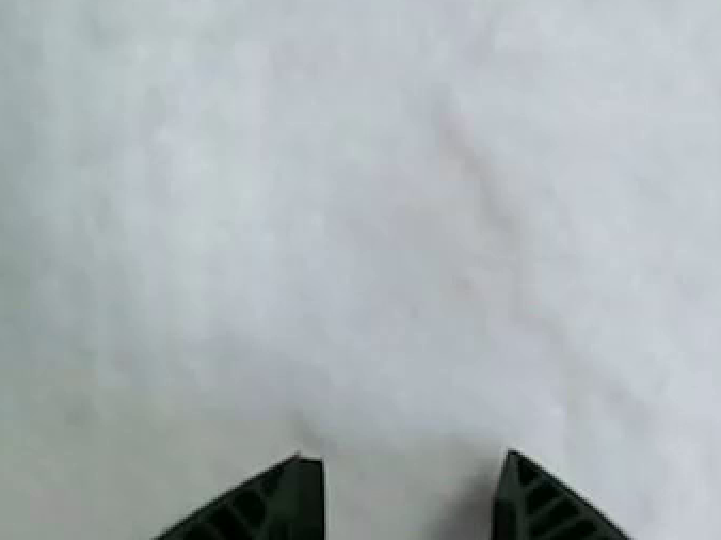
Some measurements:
depth of the spot at 244,173 Answer: 132 millimetres
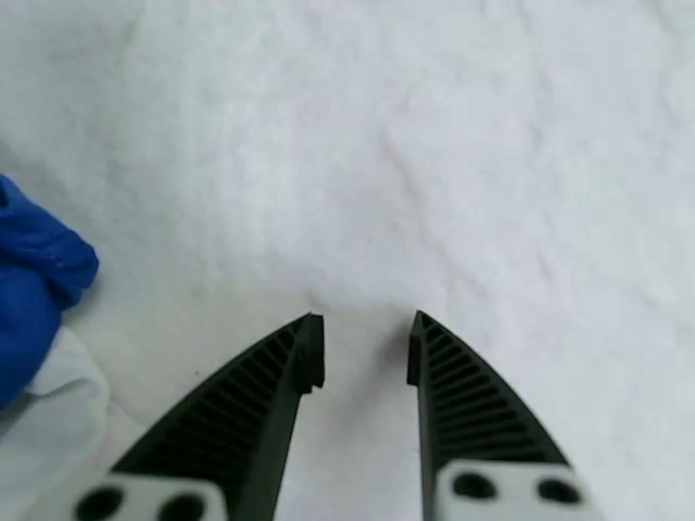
depth of the spot at 134,431 Answer: 139 millimetres
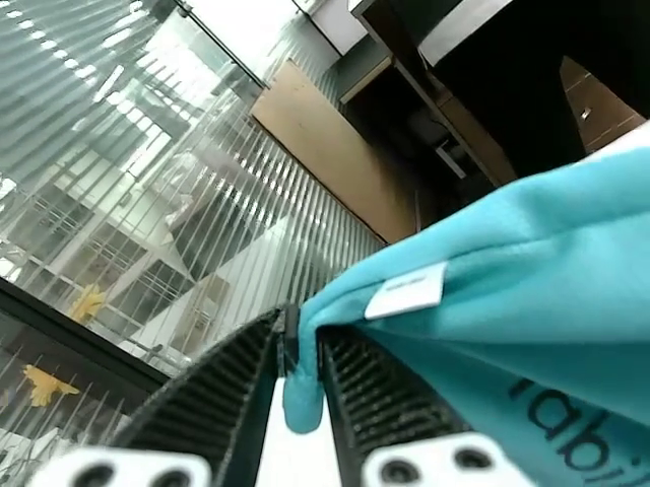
depth of the spot at 180,152 Answer: 1156 millimetres
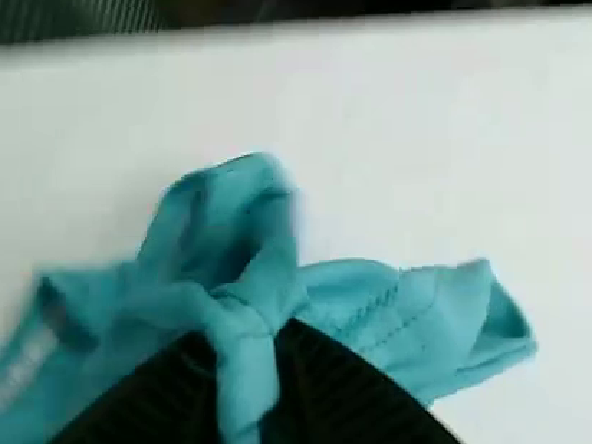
depth of the spot at 464,190 Answer: 359 millimetres
